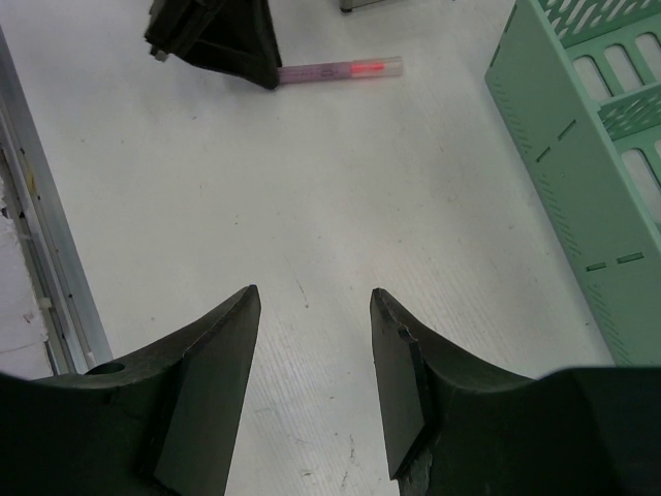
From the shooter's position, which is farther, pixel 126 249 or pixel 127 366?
pixel 126 249

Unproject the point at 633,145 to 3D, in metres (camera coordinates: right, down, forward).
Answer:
(0.215, -0.077, 0.284)

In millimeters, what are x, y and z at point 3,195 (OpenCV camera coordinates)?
(-283, -50, 345)

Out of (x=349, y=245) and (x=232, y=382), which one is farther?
(x=349, y=245)

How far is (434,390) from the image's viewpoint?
0.07 meters

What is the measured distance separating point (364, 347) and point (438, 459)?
222 mm

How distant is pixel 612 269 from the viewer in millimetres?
234

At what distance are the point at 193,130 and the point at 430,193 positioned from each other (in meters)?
0.20

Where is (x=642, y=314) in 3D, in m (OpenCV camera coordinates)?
(0.173, 0.033, 0.221)

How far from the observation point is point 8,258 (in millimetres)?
333

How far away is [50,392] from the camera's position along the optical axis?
0.138ft

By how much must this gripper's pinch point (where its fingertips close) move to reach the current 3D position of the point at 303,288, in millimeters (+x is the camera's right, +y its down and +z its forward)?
(-14, 9, 152)

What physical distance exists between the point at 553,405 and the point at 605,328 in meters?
0.28

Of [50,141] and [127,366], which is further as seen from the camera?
[50,141]

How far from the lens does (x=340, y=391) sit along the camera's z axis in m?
0.29

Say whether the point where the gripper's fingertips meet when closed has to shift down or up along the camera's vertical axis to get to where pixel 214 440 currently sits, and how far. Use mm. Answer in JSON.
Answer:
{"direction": "down", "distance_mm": 27}

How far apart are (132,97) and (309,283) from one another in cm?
22.7

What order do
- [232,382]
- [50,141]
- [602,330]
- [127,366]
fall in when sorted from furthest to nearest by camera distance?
[50,141], [602,330], [232,382], [127,366]

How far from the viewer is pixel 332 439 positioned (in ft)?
0.92

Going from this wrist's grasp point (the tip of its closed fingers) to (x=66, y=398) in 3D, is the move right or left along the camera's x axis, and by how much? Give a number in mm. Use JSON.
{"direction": "left", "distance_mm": 22}

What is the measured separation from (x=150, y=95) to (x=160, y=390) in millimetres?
348

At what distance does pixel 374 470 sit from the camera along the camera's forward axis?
0.898 ft

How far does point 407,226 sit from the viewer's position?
29.9cm

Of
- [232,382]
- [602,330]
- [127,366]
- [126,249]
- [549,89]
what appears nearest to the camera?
[127,366]

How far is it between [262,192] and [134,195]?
109 millimetres

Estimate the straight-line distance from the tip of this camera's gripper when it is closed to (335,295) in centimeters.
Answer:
14.9

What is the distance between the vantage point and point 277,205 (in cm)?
31.5
